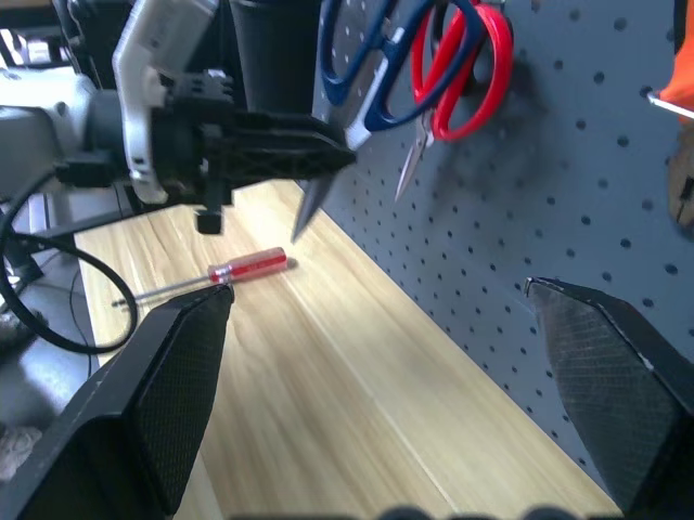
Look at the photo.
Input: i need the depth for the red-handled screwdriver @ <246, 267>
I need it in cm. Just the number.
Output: 46.5
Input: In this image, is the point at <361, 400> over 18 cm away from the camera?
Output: Yes.
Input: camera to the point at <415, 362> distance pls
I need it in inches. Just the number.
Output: 15.2
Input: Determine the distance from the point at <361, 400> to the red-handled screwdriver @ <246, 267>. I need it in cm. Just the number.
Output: 19.7
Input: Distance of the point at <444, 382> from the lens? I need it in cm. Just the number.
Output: 36.8
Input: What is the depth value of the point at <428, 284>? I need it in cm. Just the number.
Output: 40.6
